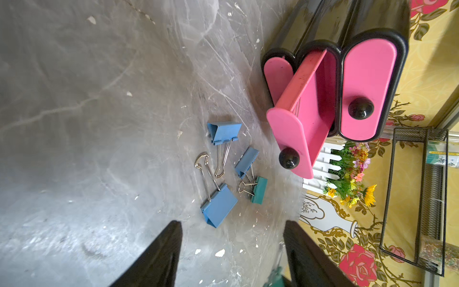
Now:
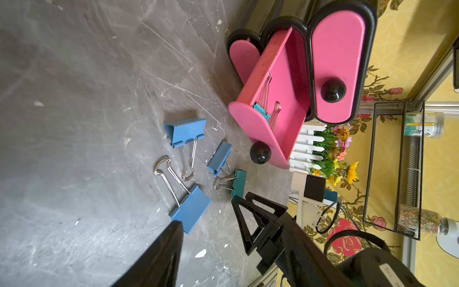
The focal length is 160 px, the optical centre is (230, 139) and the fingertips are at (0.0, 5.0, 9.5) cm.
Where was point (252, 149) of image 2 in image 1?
[281, 154]
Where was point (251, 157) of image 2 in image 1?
[280, 161]
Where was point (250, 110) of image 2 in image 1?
[290, 116]
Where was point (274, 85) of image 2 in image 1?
[304, 99]
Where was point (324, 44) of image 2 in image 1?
[355, 66]
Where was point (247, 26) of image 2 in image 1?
[282, 46]
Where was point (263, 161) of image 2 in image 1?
[292, 166]
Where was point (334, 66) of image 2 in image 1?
[363, 87]
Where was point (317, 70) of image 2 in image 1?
[346, 89]
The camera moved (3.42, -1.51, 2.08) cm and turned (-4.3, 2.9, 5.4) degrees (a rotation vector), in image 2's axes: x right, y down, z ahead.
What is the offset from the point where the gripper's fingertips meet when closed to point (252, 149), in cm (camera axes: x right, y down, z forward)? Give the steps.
Same point in image 1: (281, 154)
Lens distortion: small
Corrected for the turn = (281, 154) rotated by (4.3, -2.9, -5.4) degrees = (273, 137)
Shift in x = 273 − 252 = 21 px
Pixels from centre = 273 − 230 = 43 px
Depth = (focal length × move right − pixels from centre × move ahead) ÷ shift = (160 × 3.42 − 43 × 2.08) ÷ 21 = (547.2 − 89.44) ÷ 21 = 457.76 ÷ 21 = 21.8 cm
Right of the camera = (x − centre x) × depth ÷ focal length = (252 − 230) × 21.8 ÷ 160 = 3.0 cm
Down from the camera = (y − centre y) × depth ÷ focal length = (149 − 139) × 21.8 ÷ 160 = 1.4 cm
From the fingertips = (right, down, depth) − fingertips = (3.0, 1.4, 21.8) − (0.0, 5.0, 9.5) = (3.0, -3.6, 12.3) cm
Between the fingers? no
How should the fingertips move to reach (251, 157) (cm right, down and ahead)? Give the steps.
Same point in image 1: (280, 161)
Lens distortion: small
Corrected for the turn = (280, 161) rotated by (4.3, -2.9, -5.4) degrees = (272, 144)
Shift in x = 272 − 251 = 21 px
Pixels from centre = 272 − 230 = 42 px
Depth = (focal length × move right − pixels from centre × move ahead) ÷ shift = (160 × 3.42 − 42 × 2.08) ÷ 21 = (547.2 − 87.36) ÷ 21 = 459.84 ÷ 21 = 21.9 cm
Right of the camera ≈ 2.9 cm
Down from the camera ≈ 2.3 cm
From the fingertips = (right, down, depth) − fingertips = (2.9, 2.3, 21.9) − (0.0, 5.0, 9.5) = (2.9, -2.7, 12.4) cm
Between the fingers? no
